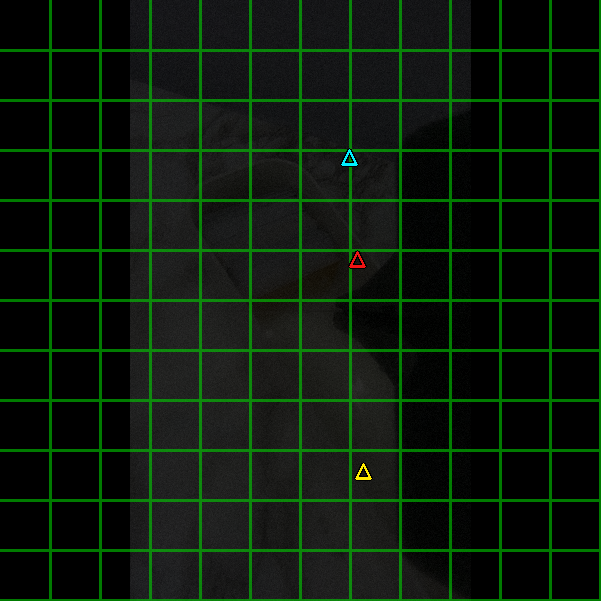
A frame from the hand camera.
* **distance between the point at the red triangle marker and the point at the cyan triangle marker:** 19.5 cm
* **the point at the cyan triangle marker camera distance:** 37.0 cm
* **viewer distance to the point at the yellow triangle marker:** 24.1 cm
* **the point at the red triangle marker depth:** 23.7 cm
